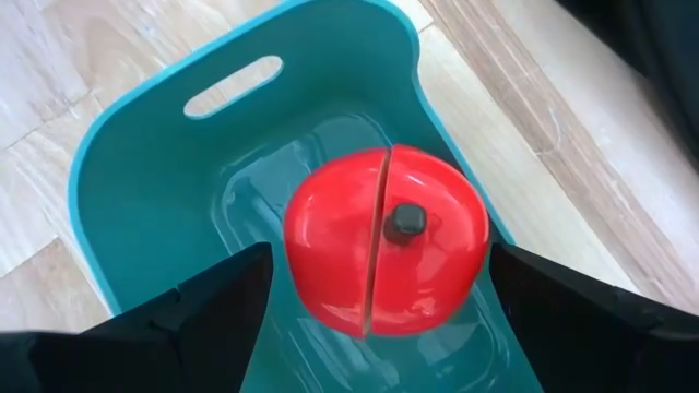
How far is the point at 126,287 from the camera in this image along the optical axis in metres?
0.092

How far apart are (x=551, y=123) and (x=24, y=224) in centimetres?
23.0

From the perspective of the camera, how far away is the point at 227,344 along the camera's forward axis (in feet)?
0.255

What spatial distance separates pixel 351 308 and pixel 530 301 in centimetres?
4.5

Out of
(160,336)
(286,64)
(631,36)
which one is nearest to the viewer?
(160,336)

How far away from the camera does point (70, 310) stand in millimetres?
150

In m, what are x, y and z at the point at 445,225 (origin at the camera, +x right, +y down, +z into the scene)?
(0.023, 0.006, 0.088)

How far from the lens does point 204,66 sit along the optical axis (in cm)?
9.4

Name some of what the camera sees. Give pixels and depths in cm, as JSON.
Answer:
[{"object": "teal tupperware", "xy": [143, 187], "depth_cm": 11.2}, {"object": "red tomato", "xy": [381, 257], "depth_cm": 8.8}]

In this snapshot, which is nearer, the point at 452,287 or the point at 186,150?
the point at 452,287

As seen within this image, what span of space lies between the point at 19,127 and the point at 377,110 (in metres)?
0.159

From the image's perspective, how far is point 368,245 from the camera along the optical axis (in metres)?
0.089

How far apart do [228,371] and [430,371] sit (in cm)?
9.1

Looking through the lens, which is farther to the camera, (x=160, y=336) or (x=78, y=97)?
(x=78, y=97)

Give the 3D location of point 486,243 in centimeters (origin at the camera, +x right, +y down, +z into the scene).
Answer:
(3.6, 1.2, 9.3)

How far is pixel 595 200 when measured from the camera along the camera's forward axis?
0.143m

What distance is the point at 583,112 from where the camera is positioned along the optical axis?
0.146 metres

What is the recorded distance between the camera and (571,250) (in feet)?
0.468
